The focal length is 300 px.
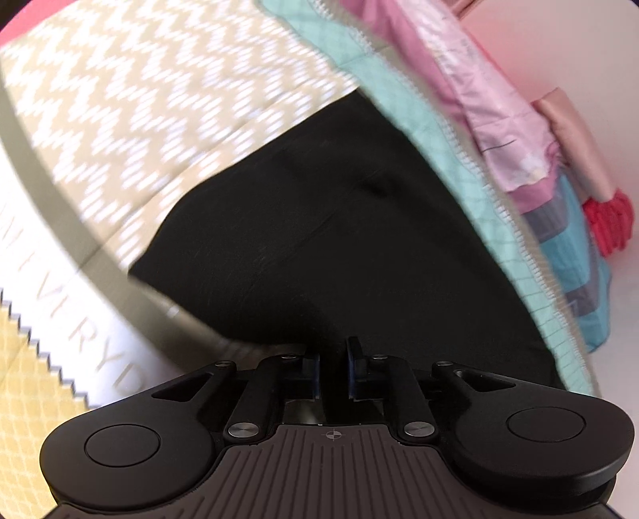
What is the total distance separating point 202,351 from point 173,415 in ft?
0.29

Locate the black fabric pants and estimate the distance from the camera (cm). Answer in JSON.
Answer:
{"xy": [340, 248], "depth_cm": 20.9}

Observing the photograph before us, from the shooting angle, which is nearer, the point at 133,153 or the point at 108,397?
the point at 108,397

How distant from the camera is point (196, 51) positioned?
7.25 inches

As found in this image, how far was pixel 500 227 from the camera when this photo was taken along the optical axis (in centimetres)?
34.6

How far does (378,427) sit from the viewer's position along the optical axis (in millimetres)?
63

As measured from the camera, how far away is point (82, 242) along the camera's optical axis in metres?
0.12

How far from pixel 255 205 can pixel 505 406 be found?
6.78 inches

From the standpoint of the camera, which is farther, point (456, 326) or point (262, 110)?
point (456, 326)

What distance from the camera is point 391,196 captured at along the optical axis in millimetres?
240

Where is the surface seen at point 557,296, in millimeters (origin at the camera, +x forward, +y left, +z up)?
(420, -408, -48)

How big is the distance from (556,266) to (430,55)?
75.9cm

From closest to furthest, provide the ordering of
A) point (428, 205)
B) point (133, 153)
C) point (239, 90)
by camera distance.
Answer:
point (133, 153) < point (239, 90) < point (428, 205)

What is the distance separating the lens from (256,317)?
0.16 meters

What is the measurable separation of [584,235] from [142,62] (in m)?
1.29

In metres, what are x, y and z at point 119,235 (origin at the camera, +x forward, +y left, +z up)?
(0.139, 0.121, 0.019)

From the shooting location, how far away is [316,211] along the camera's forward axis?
20.4cm

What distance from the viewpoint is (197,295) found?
149 mm
